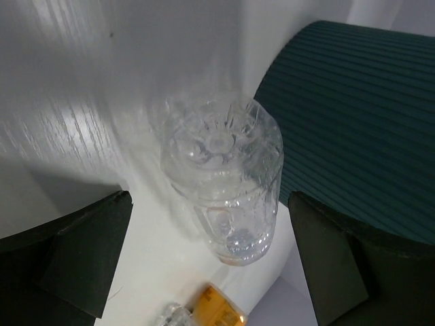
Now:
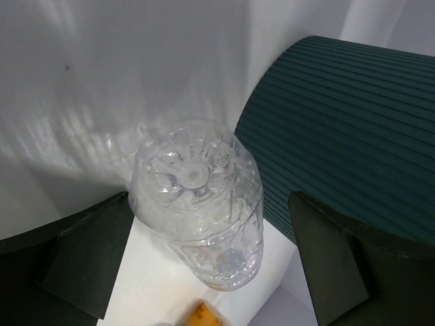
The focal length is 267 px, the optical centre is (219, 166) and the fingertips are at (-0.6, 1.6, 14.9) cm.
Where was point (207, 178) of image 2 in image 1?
[232, 146]
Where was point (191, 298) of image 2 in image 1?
[200, 281]
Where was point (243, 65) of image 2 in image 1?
[259, 46]
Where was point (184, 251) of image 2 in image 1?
[208, 215]
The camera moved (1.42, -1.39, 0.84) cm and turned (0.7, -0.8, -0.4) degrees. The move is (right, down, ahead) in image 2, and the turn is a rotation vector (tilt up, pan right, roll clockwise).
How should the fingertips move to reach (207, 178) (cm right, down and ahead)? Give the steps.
Same point in image 1: (232, 146)
Lens distortion: small
With the camera's turn undone = (232, 146) rotated by (-0.7, 0.8, 0.4) degrees = (236, 149)
Disparity in x = 236 − 207 = 29 px
Pixels from centre = 236 − 219 = 17 px
Depth = (focal length × move right − pixels from centre × move ahead) ÷ disparity = (267 × 1.42 − 17 × 0.84) ÷ 29 = (379.14 − 14.28) ÷ 29 = 364.86 ÷ 29 = 12.6 cm
Right of the camera = (x − centre x) × depth ÷ focal length = (207 − 219) × 12.6 ÷ 267 = -0.6 cm
Down from the camera = (y − centre y) × depth ÷ focal length = (178 − 166) × 12.6 ÷ 267 = 0.6 cm
Offset = (right, down, depth) − fingertips = (-0.6, 0.6, 12.6) − (-0.6, 1.6, 14.9) = (0.0, -1.0, -2.3) cm
Would the fingertips close on that exact spot? no
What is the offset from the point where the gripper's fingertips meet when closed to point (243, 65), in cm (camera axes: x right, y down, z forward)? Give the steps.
Same point in image 1: (259, 46)
Lens distortion: small
With the camera's turn undone = (259, 46) rotated by (-0.7, 0.8, 0.4) degrees = (263, 50)
Disparity in x = 263 − 243 = 20 px
Pixels from centre = 263 − 219 = 44 px
Depth = (focal length × move right − pixels from centre × move ahead) ÷ disparity = (267 × 1.42 − 44 × 0.84) ÷ 20 = (379.14 − 36.96) ÷ 20 = 342.18 ÷ 20 = 17.1 cm
Right of the camera = (x − centre x) × depth ÷ focal length = (243 − 219) × 17.1 ÷ 267 = 1.5 cm
Down from the camera = (y − centre y) × depth ÷ focal length = (65 − 166) × 17.1 ÷ 267 = -6.5 cm
Offset = (right, down, depth) − fingertips = (1.5, -6.5, 17.1) − (-0.6, 1.6, 14.9) = (2.1, -8.1, 2.2) cm
Would the fingertips close on that exact spot? no
